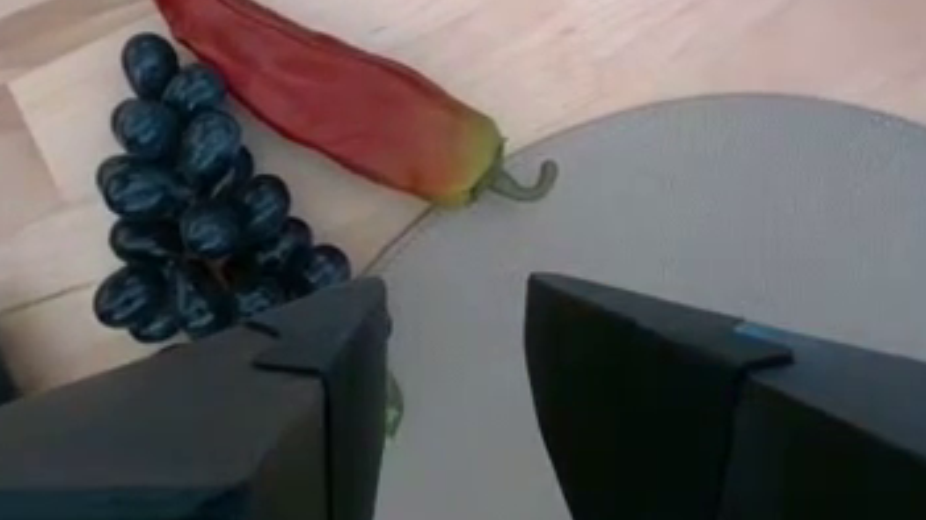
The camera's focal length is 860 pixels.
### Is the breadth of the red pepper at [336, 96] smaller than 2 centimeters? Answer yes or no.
no

